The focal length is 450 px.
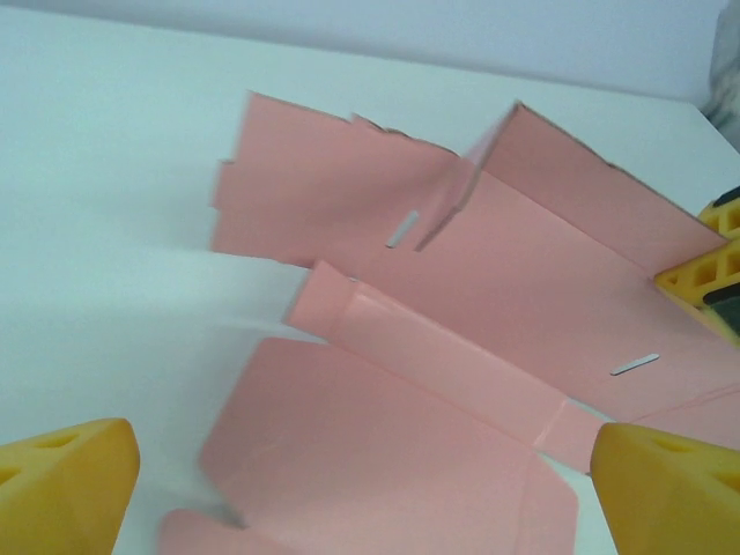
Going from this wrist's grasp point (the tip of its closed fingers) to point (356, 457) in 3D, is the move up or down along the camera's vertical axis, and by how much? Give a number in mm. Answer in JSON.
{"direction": "down", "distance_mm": 68}

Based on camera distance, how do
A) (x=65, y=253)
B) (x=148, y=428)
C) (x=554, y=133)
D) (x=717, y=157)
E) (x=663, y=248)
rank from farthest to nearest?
1. (x=717, y=157)
2. (x=65, y=253)
3. (x=148, y=428)
4. (x=663, y=248)
5. (x=554, y=133)

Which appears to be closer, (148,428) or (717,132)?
(148,428)

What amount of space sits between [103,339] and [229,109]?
232 mm

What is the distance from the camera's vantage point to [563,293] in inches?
9.16

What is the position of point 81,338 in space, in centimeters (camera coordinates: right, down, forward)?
(-16.4, 3.5, 25.9)

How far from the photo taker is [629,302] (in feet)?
0.728

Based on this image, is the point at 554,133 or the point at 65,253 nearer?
the point at 554,133

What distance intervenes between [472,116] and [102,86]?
1.172ft

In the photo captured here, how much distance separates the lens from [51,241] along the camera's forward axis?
28.7 cm

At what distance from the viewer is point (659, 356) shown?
249 mm

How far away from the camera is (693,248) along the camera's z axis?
17.9cm

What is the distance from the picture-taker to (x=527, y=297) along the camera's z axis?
0.245 metres

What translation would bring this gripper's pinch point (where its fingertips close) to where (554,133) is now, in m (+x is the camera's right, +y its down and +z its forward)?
(0.065, -0.086, 0.068)

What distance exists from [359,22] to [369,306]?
0.382m

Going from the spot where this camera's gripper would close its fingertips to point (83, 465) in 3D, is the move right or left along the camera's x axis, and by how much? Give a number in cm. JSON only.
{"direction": "left", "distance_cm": 5.0}

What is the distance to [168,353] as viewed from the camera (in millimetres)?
267

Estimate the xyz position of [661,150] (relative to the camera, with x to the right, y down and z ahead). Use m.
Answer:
(0.370, -0.158, 0.561)

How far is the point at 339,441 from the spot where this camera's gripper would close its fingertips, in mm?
180

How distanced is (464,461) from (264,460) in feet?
0.392

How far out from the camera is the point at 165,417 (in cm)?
24.7

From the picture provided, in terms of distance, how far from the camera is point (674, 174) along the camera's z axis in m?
0.538

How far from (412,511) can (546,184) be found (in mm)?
188

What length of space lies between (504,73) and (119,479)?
2.117 ft

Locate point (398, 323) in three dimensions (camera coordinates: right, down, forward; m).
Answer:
(0.021, 0.029, 0.294)

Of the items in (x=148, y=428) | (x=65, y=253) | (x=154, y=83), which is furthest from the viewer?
(x=154, y=83)
